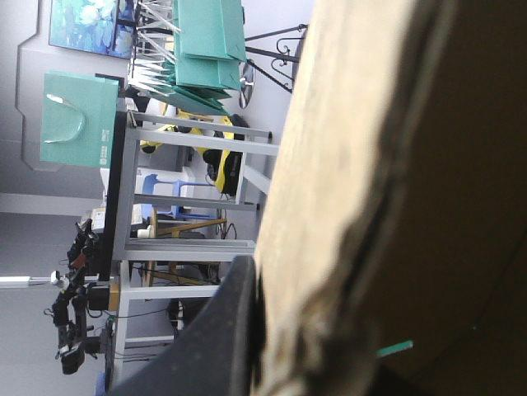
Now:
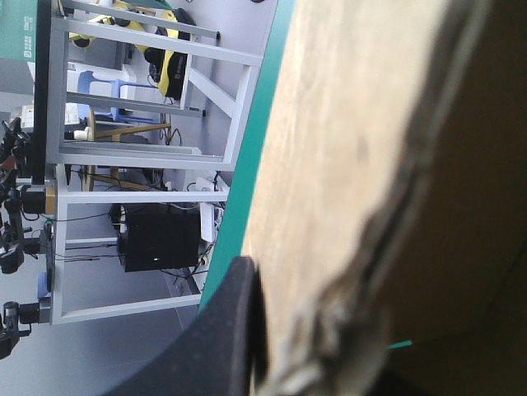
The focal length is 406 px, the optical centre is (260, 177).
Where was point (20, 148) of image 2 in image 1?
[90, 247]
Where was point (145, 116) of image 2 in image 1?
[202, 213]
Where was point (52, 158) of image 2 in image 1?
[118, 255]
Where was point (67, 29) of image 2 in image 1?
[138, 137]
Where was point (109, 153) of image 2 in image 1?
[169, 248]
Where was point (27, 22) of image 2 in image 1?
[105, 134]
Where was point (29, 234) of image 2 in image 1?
[91, 333]
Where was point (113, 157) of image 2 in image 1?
[172, 252]
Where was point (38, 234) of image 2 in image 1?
[99, 333]
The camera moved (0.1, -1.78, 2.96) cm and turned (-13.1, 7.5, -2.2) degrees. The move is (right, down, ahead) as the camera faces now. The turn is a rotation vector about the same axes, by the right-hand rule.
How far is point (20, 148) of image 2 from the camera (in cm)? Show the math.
In image 1: (90, 247)
Lens distortion: small
With the camera's turn undone = (90, 247) rotated by (13.1, -7.5, 2.2) degrees = (25, 147)
Shift in x = 25 − 20 = 5 px, too small to triangulate
Estimated depth ≈ 234.9 cm
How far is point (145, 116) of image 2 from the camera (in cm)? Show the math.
In image 1: (202, 213)
Lens distortion: small
With the camera's turn undone = (202, 213) rotated by (13.1, -7.5, 2.2) degrees = (146, 116)
Shift in x = 146 − 145 = 1 px, too small to triangulate
Estimated depth ≈ 493.7 cm
